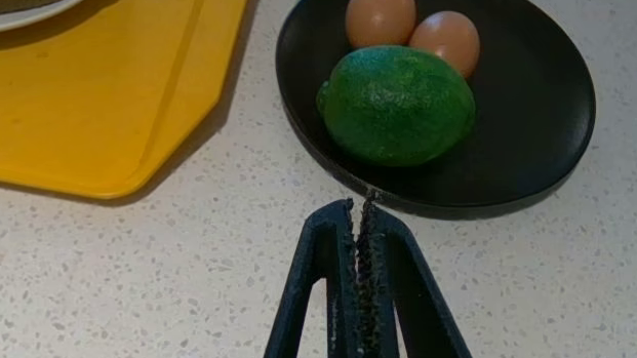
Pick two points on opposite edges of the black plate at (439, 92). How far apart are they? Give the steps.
True span ≈ 20.0 cm
Edge pixels: (279, 35), (587, 145)
Span in pixels = √((587 − 279)² + (145 − 35)²) = 327 px
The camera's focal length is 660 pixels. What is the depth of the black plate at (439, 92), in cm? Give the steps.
Distance = focal length × true span / span in pixels = 660 × 20.0 / 327 = 40.4 cm
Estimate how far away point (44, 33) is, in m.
0.42
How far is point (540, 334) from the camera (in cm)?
35.6
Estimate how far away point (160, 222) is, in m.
0.36
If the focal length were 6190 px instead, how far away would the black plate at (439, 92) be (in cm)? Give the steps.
Distance = focal length × true span / span in pixels = 6190 × 20.0 / 327 = 378.6 cm
